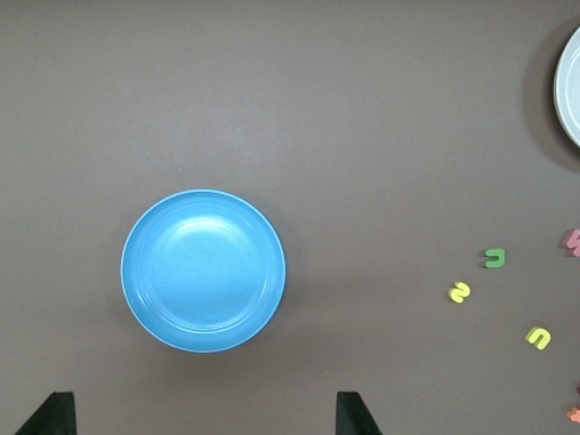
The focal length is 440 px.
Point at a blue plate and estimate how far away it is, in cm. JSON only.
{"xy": [202, 266], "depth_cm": 54.8}
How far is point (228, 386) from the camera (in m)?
0.565
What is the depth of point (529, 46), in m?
0.536
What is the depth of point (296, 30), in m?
0.534
